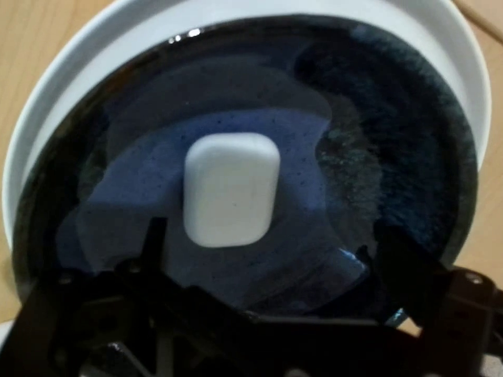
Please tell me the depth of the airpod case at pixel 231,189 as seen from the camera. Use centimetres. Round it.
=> 18 centimetres
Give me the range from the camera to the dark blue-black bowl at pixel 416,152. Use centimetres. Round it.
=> 16 centimetres
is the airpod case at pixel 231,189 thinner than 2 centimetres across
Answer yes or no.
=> no
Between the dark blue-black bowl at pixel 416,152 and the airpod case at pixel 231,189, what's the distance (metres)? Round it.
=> 0.08 metres
